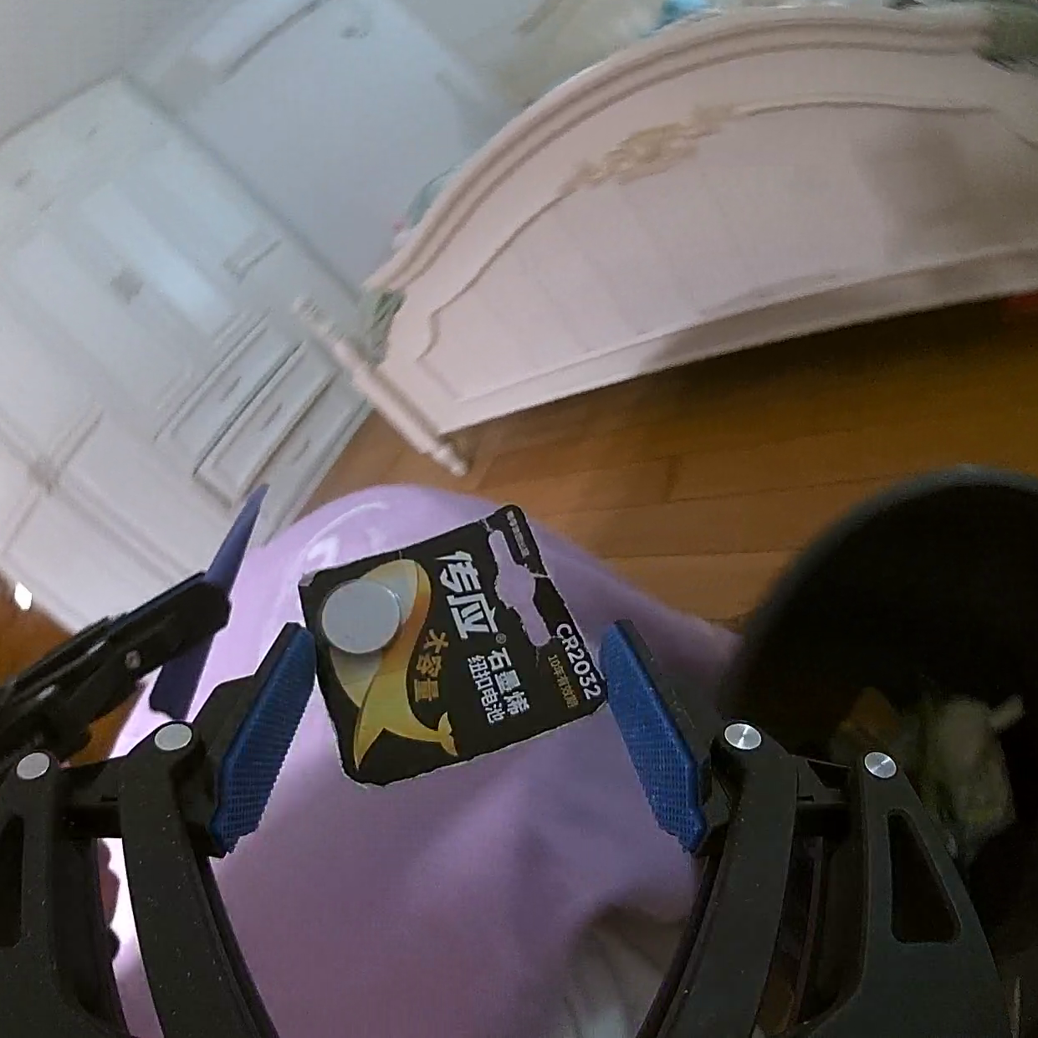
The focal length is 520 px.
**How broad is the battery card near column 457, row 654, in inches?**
Just about 2.5 in.

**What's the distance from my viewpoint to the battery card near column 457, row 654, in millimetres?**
Around 120 mm.

